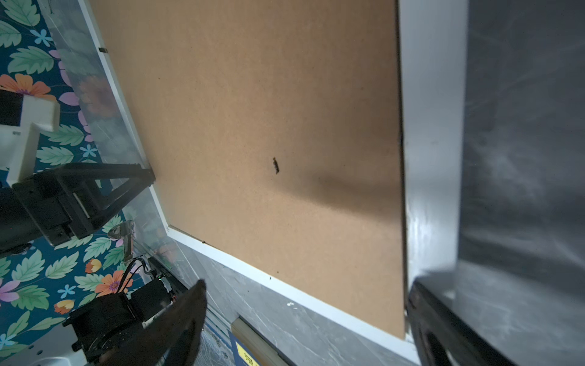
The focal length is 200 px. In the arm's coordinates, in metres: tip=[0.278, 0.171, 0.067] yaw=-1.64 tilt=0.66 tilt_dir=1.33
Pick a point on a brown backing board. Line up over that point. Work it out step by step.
Brown backing board: pixel (250, 81)
Spot straight below the gripper: (344, 244)
Error right in the picture ≈ -0.057 m
Error up in the picture ≈ 0.087 m
Picture right, in the arm's axes = (cos(yaw), sin(yaw)) = (cos(-1.64), sin(-1.64)) = (-0.069, -0.998)
Picture up, in the arm's axes = (-sin(yaw), cos(yaw)) = (0.998, -0.069)
Move = error right · picture right + error up · picture up = -0.057 · (-0.069, -0.998) + 0.087 · (0.998, -0.069) = (0.091, 0.051) m
New position = tip + move = (0.278, 0.171) + (0.091, 0.051) = (0.369, 0.222) m
Length of the move = √(0.091² + 0.051²) = 0.104 m
Already lined up (within 0.02 m)? 0.104 ≥ 0.02, so no
